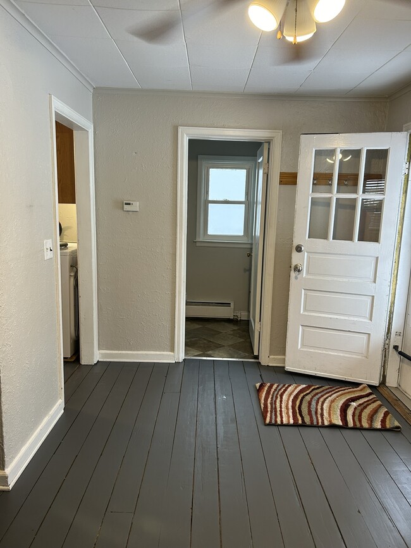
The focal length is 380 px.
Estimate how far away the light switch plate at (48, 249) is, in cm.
228.7
